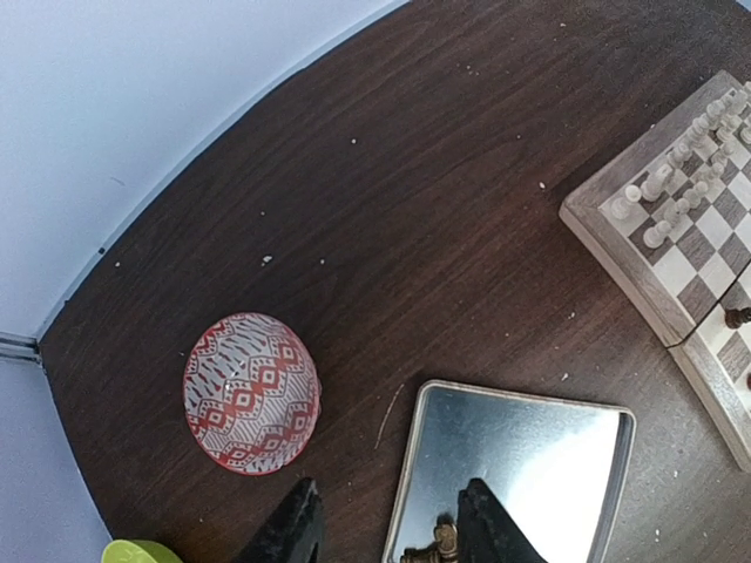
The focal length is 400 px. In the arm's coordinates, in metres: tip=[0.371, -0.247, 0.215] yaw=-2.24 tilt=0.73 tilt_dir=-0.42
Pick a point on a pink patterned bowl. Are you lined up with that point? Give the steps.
Pink patterned bowl: pixel (251, 386)
Spot straight below the gripper: (447, 434)
Gap right in the image ≈ -0.160 m
Gap up in the image ≈ 0.035 m
Image right, in the arm's axes = (cos(yaw), sin(yaw)) = (cos(-2.24), sin(-2.24)) = (-0.620, -0.784)
Image up, in the arm's axes = (-sin(yaw), cos(yaw)) = (0.784, -0.620)
Move = gap right · image right + gap up · image up = -0.160 · (-0.620, -0.784) + 0.035 · (0.784, -0.620) = (0.127, 0.104) m
Target = tip + move = (0.371, -0.247) + (0.127, 0.104) = (0.498, -0.143) m
Distance to move = √(0.127² + 0.104²) = 0.164 m
Lined up (within 0.02 m)? 0.164 ≥ 0.02, so no
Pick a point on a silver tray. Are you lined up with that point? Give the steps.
Silver tray: pixel (552, 456)
Spot straight below the gripper: (447, 434)
Gap right in the image ≈ 0.079 m
Gap up in the image ≈ -0.021 m
Image right, in the arm's axes = (cos(yaw), sin(yaw)) = (cos(-2.24), sin(-2.24)) = (-0.620, -0.784)
Image up, in the arm's axes = (-sin(yaw), cos(yaw)) = (0.784, -0.620)
Move = gap right · image right + gap up · image up = 0.079 · (-0.620, -0.784) + (-0.021) · (0.784, -0.620) = (-0.065, -0.049) m
Target = tip + move = (0.371, -0.247) + (-0.065, -0.049) = (0.306, -0.296) m
Distance to move = √((-0.065)² + (-0.049)²) = 0.081 m
Lined up (within 0.02 m)? 0.081 ≥ 0.02, so no
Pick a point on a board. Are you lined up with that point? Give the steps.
Board: pixel (678, 282)
Spot straight below the gripper: (447, 434)
Gap right in the image ≈ 0.187 m
Gap up in the image ≈ 0.101 m
Image right, in the arm's axes = (cos(yaw), sin(yaw)) = (cos(-2.24), sin(-2.24)) = (-0.620, -0.784)
Image up, in the arm's axes = (-sin(yaw), cos(yaw)) = (0.784, -0.620)
Move = gap right · image right + gap up · image up = 0.187 · (-0.620, -0.784) + 0.101 · (0.784, -0.620) = (-0.037, -0.209) m
Target = tip + move = (0.371, -0.247) + (-0.037, -0.209) = (0.334, -0.456) m
Distance to move = √((-0.037)² + (-0.209)²) = 0.212 m
Lined up (within 0.02 m)? 0.212 ≥ 0.02, so no
